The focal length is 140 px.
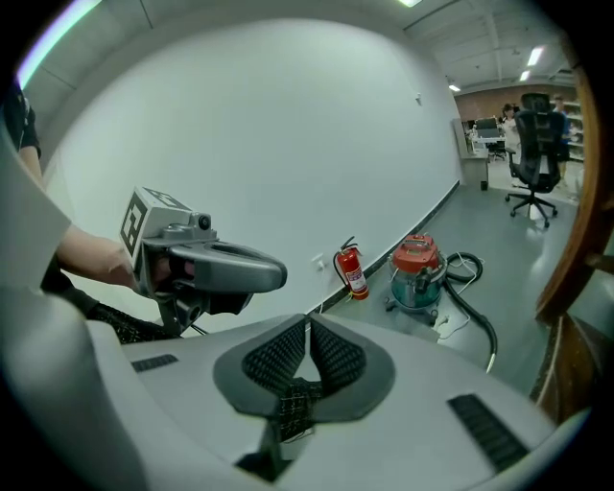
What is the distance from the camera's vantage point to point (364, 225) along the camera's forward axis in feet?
3.23

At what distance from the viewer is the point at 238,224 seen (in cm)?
69.5

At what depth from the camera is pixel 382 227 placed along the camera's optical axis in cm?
106.1

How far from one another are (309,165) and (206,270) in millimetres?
795

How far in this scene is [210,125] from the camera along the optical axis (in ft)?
1.67

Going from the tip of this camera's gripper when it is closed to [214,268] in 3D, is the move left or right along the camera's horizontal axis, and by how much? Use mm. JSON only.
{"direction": "left", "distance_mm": 64}

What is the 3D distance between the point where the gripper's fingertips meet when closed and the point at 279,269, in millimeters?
37

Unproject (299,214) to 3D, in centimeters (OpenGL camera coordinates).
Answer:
(-4.1, 16.5, -79.7)

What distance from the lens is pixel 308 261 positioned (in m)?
0.89

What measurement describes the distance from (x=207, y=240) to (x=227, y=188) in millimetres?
609

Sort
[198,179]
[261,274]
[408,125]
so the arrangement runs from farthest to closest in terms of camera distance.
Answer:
1. [408,125]
2. [198,179]
3. [261,274]

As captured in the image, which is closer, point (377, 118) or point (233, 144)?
point (233, 144)

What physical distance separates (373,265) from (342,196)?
25.01 inches

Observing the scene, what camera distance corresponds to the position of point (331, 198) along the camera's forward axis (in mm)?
840

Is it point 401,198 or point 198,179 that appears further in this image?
point 401,198

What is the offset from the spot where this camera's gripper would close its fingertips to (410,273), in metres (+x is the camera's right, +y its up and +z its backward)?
(0.490, -0.088, -0.479)

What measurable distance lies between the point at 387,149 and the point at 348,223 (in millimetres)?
672

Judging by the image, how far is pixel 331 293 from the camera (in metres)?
1.04

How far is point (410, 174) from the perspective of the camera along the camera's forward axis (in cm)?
104.6

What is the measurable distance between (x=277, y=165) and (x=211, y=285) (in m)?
0.74

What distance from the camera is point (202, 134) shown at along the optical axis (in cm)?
51.0

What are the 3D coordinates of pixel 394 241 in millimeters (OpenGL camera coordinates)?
(780, 23, -1169)

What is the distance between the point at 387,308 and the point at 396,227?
0.70 m

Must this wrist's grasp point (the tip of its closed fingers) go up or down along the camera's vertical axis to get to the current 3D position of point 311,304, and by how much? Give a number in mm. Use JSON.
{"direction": "down", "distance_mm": 389}

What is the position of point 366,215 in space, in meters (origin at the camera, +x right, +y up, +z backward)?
(0.417, 0.202, -0.969)

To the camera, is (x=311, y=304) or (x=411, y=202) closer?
(x=311, y=304)

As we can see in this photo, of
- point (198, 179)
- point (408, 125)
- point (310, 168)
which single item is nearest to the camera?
point (198, 179)
